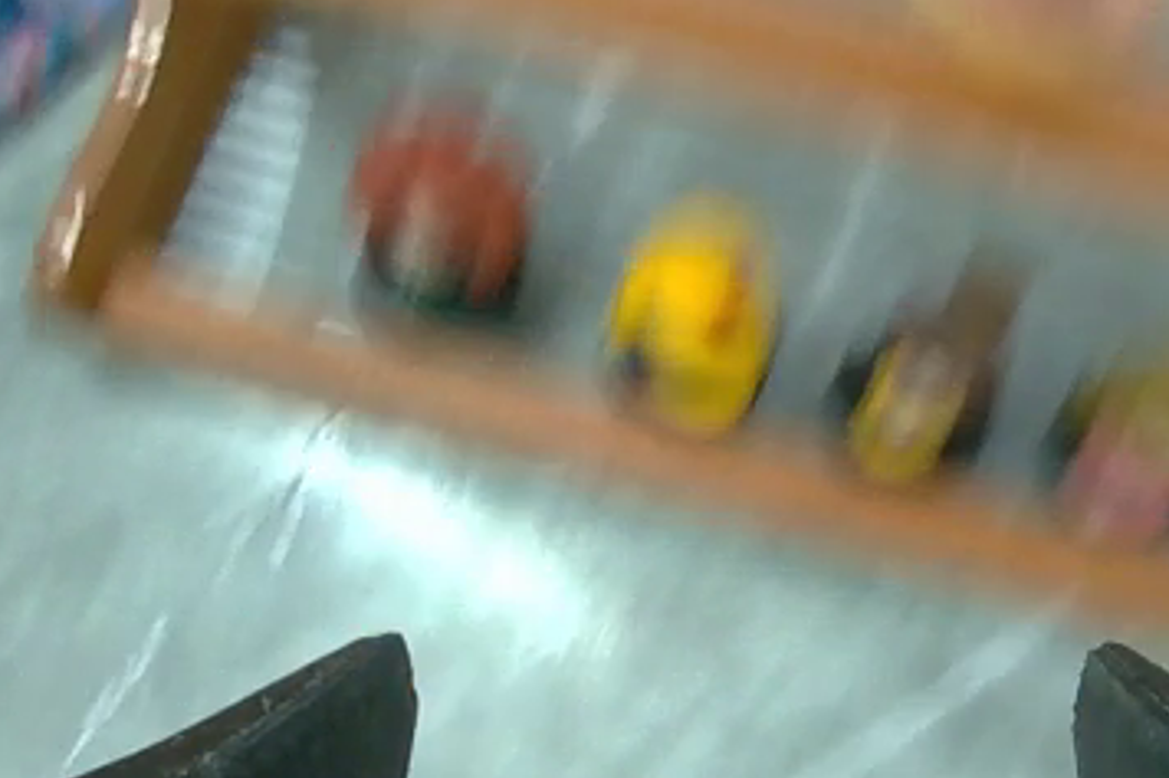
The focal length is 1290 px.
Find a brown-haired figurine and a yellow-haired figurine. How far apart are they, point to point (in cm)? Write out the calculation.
Brown-haired figurine: at (438, 192), depth ≈ 31.2 cm
Yellow-haired figurine: at (694, 313), depth ≈ 30.1 cm
Offset in the image plane ≈ 7.0 cm
Depth offset = 31.2 − 30.1 = 1.1 cm
Distance = √(offset in the image plane² + depth offset²) = √(7.0² + 1.1²) = 7.1 cm
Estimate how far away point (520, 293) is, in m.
0.369
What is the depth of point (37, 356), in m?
0.369
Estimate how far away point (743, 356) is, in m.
0.334
